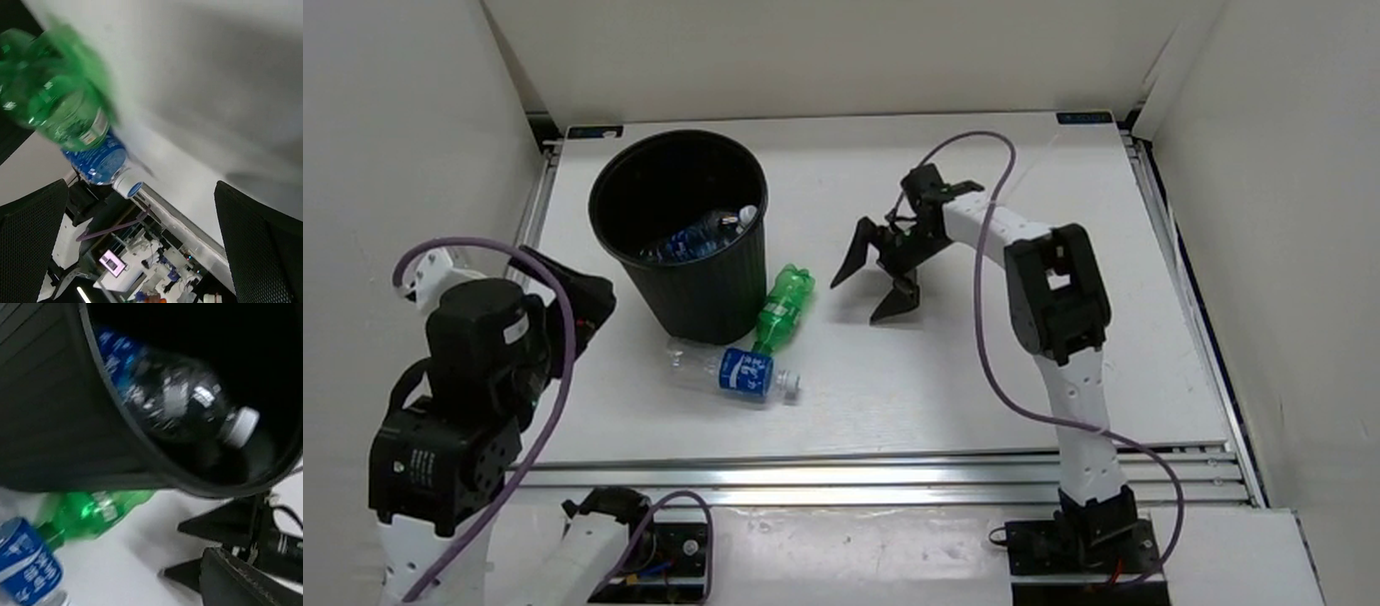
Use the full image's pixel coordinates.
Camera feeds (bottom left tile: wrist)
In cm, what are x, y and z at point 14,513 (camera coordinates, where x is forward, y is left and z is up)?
(49.5, 14.2, -6.1)

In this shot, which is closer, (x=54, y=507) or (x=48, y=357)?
(x=48, y=357)

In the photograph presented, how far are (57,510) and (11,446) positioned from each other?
14.8 centimetres

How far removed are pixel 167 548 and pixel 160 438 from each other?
0.269 meters

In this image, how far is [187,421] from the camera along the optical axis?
406 millimetres

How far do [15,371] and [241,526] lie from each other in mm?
337

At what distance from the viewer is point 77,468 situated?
347mm

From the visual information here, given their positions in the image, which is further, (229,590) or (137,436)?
(137,436)

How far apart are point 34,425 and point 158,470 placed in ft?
0.353

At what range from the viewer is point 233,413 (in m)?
0.408

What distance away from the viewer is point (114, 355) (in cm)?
37.5

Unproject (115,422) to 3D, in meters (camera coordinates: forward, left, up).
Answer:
(0.267, 0.020, 0.017)

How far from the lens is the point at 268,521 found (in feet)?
1.958

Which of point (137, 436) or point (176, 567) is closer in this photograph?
point (137, 436)

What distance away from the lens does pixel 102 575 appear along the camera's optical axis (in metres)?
0.564

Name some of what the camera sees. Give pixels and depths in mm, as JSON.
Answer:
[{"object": "bin", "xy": [28, 398], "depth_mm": 328}]

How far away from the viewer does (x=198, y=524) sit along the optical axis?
0.565m

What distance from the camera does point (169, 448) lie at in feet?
1.336
